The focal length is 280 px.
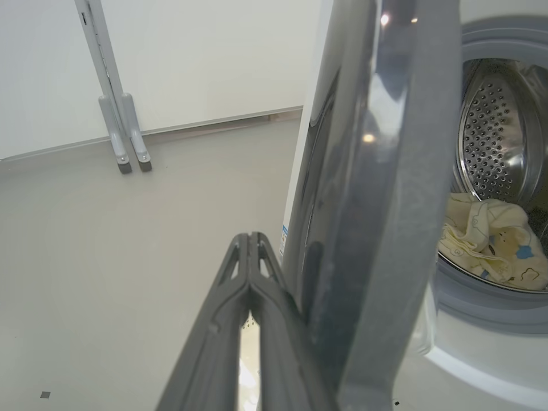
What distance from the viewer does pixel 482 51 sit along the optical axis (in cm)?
26.8

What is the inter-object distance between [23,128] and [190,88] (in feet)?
2.11

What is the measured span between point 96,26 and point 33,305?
34.40 inches

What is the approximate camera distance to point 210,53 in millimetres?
1086

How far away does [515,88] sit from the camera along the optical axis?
504mm

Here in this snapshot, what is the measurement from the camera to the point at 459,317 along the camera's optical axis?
375 millimetres

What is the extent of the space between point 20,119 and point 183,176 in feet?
2.06

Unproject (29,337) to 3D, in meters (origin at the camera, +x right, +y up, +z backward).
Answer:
(-0.547, -0.296, -0.577)

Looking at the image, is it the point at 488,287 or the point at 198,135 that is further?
the point at 198,135

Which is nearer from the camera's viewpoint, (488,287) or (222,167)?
(488,287)

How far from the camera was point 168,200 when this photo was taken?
944mm

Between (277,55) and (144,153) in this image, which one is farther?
(277,55)

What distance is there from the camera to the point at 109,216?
864mm

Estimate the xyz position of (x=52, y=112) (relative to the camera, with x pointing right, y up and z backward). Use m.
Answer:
(-0.830, 0.348, -0.978)

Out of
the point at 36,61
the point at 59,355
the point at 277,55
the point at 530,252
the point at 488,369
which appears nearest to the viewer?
the point at 488,369

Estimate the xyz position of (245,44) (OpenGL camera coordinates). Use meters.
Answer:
(-0.115, 0.648, -1.128)

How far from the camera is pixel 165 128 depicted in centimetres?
120.1

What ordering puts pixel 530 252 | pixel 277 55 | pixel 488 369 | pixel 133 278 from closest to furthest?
pixel 488 369
pixel 530 252
pixel 133 278
pixel 277 55

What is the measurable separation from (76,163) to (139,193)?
0.34 metres

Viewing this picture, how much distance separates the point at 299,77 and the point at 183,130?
60.5 cm

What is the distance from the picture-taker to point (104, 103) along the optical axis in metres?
1.02

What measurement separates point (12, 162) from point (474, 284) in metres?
1.46

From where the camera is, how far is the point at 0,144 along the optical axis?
0.95 m
